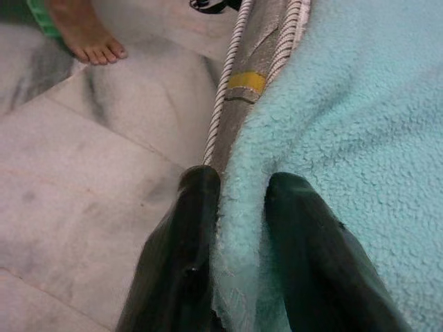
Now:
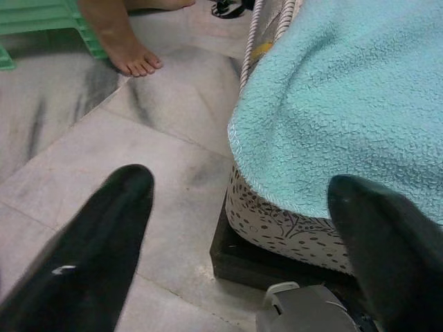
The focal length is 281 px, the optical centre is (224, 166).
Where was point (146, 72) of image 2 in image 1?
[107, 61]
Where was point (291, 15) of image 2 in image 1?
[292, 39]
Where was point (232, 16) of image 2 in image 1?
[212, 12]
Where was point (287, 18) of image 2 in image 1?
[288, 44]
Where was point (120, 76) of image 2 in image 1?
[75, 61]
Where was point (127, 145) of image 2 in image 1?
[75, 146]
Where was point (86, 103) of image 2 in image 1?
[28, 88]
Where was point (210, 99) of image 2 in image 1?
[178, 102]
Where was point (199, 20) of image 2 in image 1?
[174, 10]
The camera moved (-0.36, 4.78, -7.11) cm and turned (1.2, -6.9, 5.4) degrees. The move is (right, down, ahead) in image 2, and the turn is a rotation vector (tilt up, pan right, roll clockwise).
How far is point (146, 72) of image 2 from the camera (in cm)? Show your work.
In image 1: (107, 61)
Lens distortion: small
Without the rotation = (107, 61) rotated by (-1.2, 6.9, -5.4) degrees = (137, 81)
Shift in x = 137 - 146 = -9 px, too small to triangulate
Depth by eye ~ 78.9 cm
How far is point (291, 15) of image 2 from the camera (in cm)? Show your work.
In image 1: (292, 39)
Lens distortion: small
Without the rotation = (292, 39) rotated by (-1.2, 6.9, -5.4) degrees = (316, 34)
Shift in x = 316 - 291 = 25 px
Pixels from centre = 316 - 224 = 92 px
Depth = (focal length * move right - pixels from centre * move ahead) / shift = (281 * (-0.36) - 92 * (-7.11)) / 25 = (-101.16 - (-654.12)) / 25 = 552.96 / 25 = 22.1 cm
